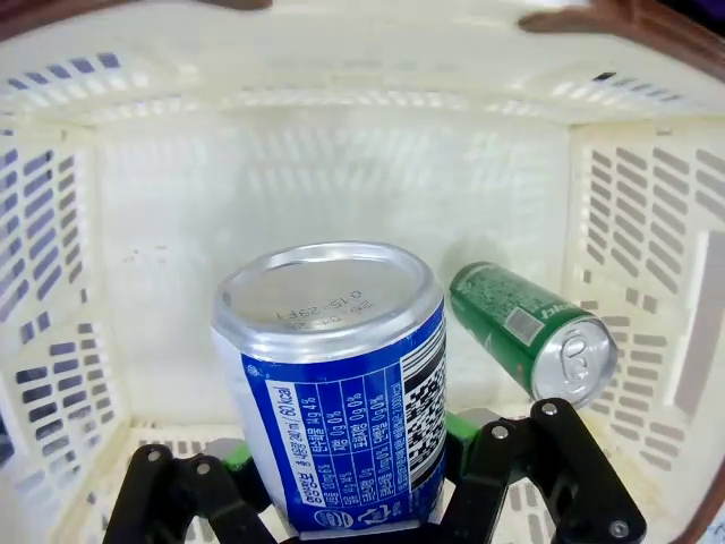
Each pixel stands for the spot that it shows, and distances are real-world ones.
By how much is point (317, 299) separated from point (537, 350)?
0.126 metres

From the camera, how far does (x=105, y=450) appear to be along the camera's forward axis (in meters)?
0.237

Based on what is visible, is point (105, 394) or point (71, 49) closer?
point (71, 49)

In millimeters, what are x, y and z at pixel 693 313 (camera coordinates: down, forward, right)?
(19, 178, 186)

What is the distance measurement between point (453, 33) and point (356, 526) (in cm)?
14.4

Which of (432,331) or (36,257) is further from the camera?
(36,257)

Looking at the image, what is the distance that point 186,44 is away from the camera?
104mm

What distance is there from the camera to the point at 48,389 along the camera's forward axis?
182 millimetres

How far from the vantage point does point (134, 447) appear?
260 millimetres

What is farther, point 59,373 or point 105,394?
point 105,394

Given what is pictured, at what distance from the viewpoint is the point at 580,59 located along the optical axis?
4.46 inches

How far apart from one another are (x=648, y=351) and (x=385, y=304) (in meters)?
0.221

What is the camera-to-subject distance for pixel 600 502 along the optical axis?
0.236ft

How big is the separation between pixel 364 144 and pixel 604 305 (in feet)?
0.677

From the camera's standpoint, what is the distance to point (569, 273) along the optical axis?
0.302 m

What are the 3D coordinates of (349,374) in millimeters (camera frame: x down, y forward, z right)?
(19, 83, -3)

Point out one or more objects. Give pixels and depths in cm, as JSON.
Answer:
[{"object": "green can", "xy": [527, 329], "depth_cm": 19.3}, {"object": "basket floor", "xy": [180, 374], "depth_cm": 28.7}]

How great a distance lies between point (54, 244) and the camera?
0.654ft
